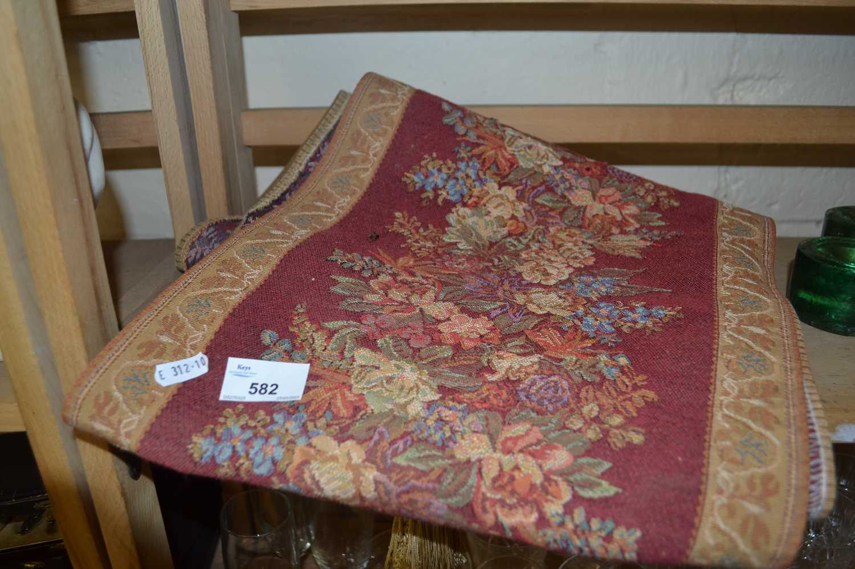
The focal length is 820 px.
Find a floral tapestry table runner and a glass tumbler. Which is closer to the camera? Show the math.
Floral tapestry table runner: pixel (491, 346), depth ≈ 41.1 cm
Glass tumbler: pixel (501, 549), depth ≈ 46.0 cm
Depths: 41.1 < 46.0
Answer: floral tapestry table runner
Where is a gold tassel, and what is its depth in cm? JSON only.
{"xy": [423, 547], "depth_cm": 45.8}
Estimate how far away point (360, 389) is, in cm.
37.8
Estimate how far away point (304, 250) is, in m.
0.458
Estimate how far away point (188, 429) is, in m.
0.356
